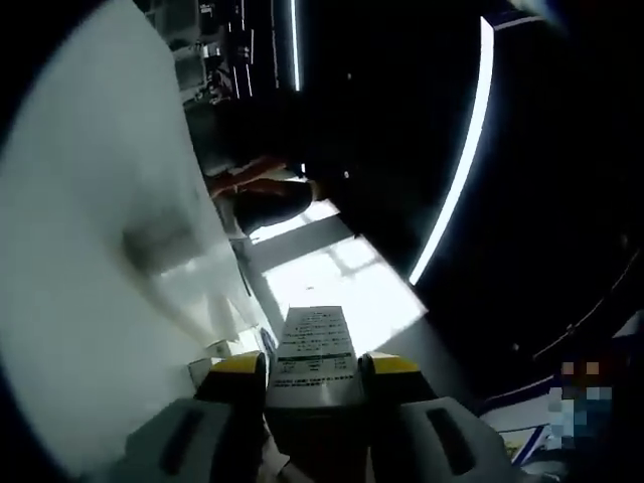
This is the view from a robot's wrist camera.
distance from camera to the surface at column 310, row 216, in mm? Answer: 3965 mm.
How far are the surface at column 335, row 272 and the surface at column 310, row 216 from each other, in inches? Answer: 52.2 in.
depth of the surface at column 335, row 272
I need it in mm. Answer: 3157 mm.
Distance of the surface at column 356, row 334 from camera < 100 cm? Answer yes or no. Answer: No.
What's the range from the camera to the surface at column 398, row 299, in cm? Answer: 279.8 cm.
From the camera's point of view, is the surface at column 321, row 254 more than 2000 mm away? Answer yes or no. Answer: Yes.
